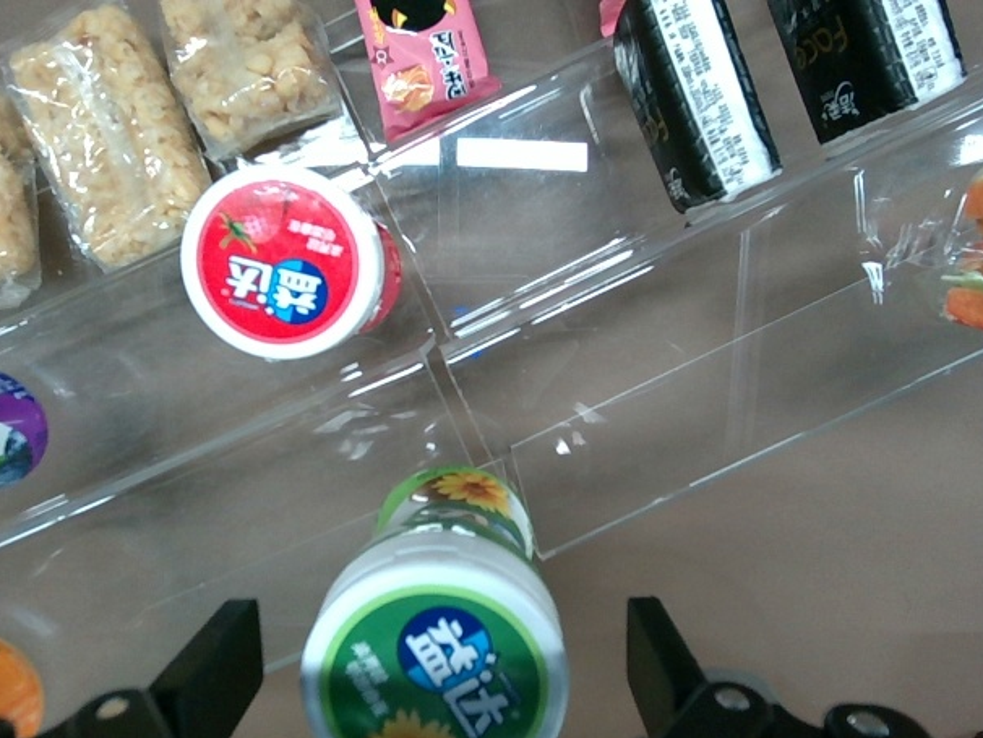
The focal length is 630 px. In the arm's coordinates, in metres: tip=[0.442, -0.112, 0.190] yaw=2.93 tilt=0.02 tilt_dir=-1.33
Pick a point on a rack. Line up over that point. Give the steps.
Rack: at (628, 349)
Spot straight below the gripper: (449, 604)
Error right in the picture ≈ 0.086 m
Error up in the picture ≈ 0.051 m
Picture right, in the arm's axes = (cos(yaw), sin(yaw)) = (cos(2.93), sin(2.93)) = (-0.978, 0.210)
Picture up, in the arm's axes = (-sin(yaw), cos(yaw)) = (-0.210, -0.978)
Move = error right × picture right + error up × picture up = 0.086 × (-0.978, 0.210) + 0.051 × (-0.210, -0.978) = (-0.095, -0.032) m
New position = tip + move = (0.442, -0.112) + (-0.095, -0.032) = (0.347, -0.144) m
Distance to move = √((-0.095)² + (-0.032)²) = 0.100 m
Already lined up (within 0.02 m)? 0.100 ≥ 0.02, so no
